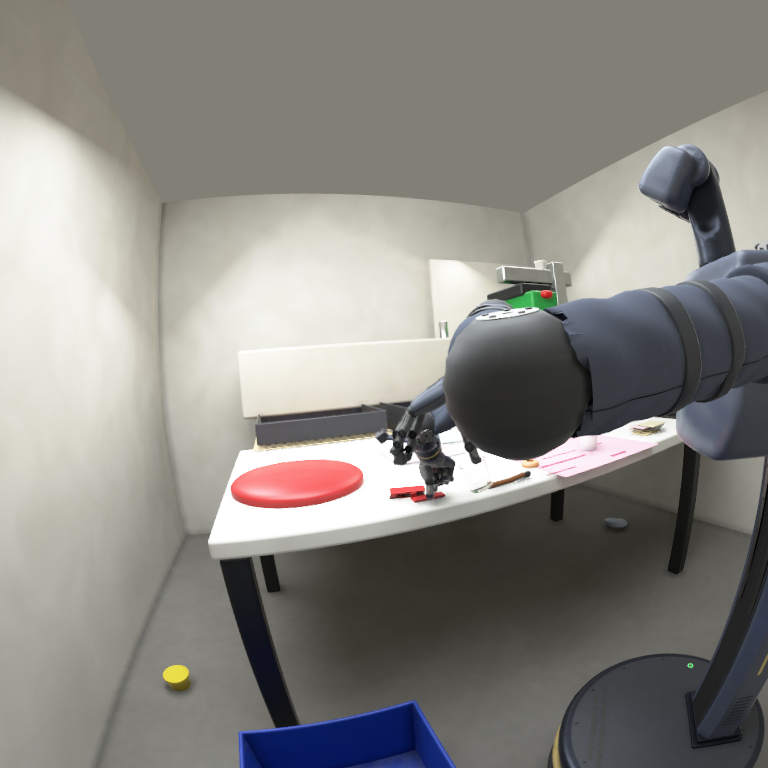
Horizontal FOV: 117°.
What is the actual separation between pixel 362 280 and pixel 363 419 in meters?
1.289

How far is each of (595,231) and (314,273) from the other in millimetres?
2134

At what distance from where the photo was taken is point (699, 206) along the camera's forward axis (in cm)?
39.7

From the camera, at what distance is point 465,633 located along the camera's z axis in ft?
4.168

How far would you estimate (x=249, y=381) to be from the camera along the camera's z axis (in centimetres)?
208.9

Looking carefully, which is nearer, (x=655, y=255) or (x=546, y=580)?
(x=546, y=580)

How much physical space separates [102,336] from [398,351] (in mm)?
1681

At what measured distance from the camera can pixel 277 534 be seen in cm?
74.2

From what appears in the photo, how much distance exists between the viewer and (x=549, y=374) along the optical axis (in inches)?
7.09

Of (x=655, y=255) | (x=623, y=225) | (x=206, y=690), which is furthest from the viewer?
(x=623, y=225)

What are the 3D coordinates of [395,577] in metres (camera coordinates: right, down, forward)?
(0.060, 1.006, 1.788)

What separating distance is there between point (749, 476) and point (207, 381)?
346.7cm

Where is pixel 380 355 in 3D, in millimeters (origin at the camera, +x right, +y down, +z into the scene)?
(-22, -176, 2322)

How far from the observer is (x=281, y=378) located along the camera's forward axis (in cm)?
214.5

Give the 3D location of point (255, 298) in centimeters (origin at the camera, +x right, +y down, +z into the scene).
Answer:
(-89.5, -59.5, 248.2)

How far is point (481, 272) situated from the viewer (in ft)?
9.424

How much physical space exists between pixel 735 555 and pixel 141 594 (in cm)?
297.5

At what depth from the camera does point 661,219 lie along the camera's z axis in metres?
1.802

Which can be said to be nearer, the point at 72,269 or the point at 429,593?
the point at 72,269

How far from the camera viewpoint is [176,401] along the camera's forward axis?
7.643ft

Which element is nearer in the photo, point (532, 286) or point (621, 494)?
point (532, 286)

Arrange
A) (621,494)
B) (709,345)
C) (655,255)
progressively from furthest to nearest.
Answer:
(621,494) > (655,255) > (709,345)

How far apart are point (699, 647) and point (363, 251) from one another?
119.46 inches
